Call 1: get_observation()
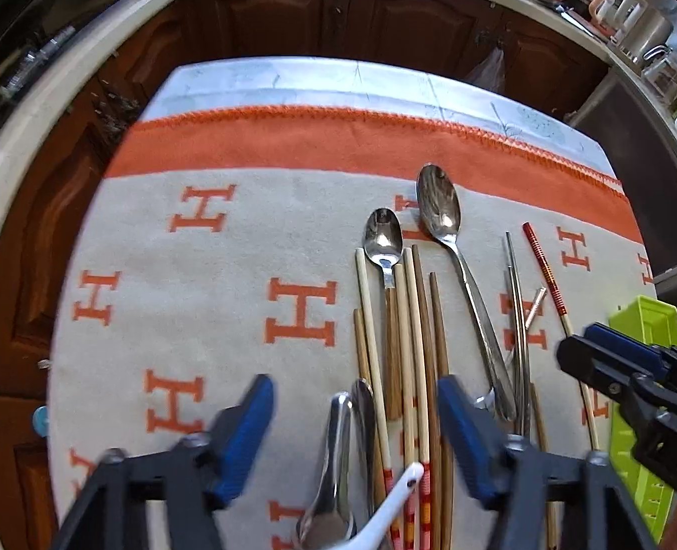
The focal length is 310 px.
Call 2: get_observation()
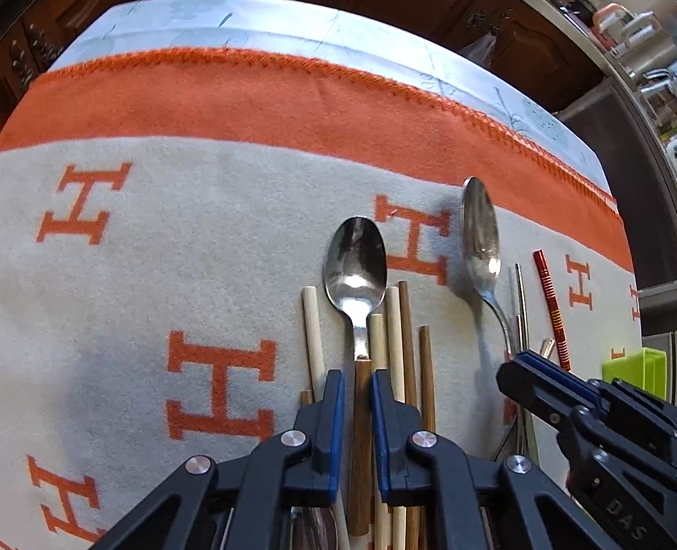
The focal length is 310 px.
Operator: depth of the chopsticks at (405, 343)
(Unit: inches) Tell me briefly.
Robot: Roughly 5.4 inches from the viewpoint.
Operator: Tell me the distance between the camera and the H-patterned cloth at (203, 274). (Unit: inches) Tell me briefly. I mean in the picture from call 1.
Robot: Estimated at 8.1 inches.
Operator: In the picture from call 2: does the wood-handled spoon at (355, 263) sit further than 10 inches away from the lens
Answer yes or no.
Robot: no
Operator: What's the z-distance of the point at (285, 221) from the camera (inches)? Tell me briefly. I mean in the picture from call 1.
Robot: 8.9 inches or so.
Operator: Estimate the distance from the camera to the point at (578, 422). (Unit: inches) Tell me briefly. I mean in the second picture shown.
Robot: Estimated at 3.3 inches.
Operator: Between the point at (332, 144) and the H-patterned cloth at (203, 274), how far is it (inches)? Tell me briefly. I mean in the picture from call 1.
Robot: roughly 6.1 inches
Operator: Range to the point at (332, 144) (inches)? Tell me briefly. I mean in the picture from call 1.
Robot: 10.1 inches, roughly.
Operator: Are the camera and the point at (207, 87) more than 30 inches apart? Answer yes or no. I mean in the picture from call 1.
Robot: no
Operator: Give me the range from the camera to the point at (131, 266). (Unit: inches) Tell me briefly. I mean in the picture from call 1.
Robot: Somewhere near 8.0 inches.
